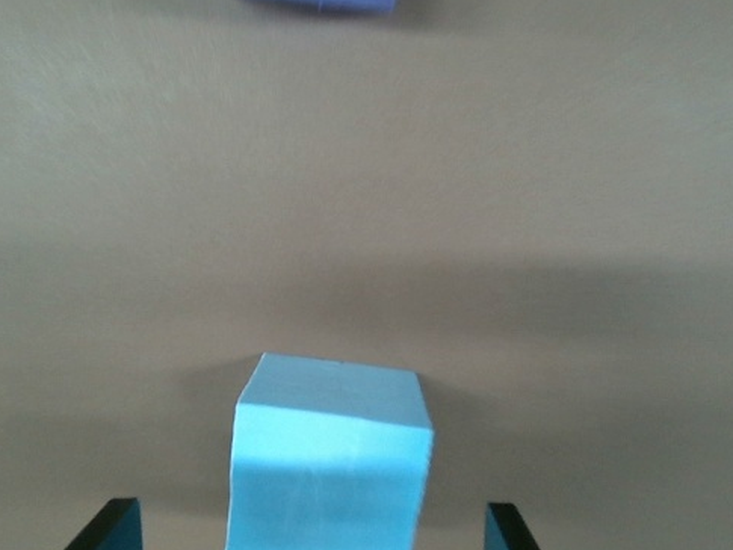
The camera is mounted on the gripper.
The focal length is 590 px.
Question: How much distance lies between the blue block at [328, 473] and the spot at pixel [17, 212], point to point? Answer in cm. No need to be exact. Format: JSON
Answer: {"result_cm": 16}

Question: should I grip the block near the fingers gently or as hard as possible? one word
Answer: gently

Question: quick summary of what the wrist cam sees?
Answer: A light blue block sits between two dark gripper tips at the bottom, with part of another bluish object at the top edge.

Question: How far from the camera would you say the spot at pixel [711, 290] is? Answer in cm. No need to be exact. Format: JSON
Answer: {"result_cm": 24}

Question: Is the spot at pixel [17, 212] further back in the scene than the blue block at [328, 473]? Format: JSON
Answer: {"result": true}

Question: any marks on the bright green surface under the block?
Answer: surface is greyish-brown, not green

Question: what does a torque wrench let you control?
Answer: how tight a fastener gets

